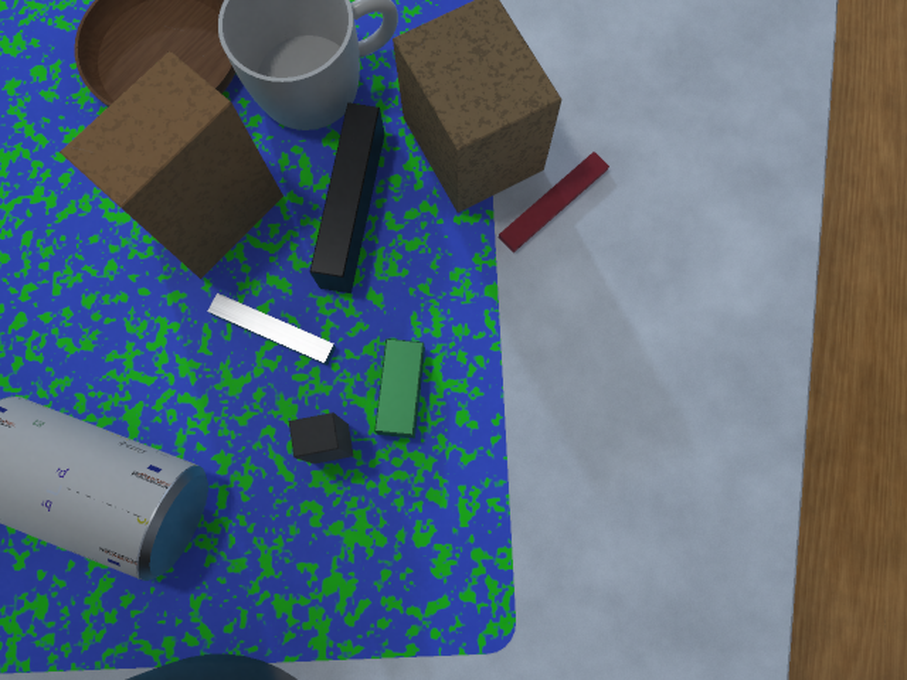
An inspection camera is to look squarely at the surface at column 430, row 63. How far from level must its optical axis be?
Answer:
approximately 90°
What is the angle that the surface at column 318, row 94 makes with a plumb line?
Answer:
approximately 2°
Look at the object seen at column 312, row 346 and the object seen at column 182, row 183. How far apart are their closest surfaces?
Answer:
approximately 0.02 metres
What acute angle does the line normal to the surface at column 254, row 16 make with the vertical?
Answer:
approximately 87°
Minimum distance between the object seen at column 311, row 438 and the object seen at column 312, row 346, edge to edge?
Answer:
approximately 0.04 metres
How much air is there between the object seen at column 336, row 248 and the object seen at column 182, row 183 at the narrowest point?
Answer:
approximately 0.04 metres
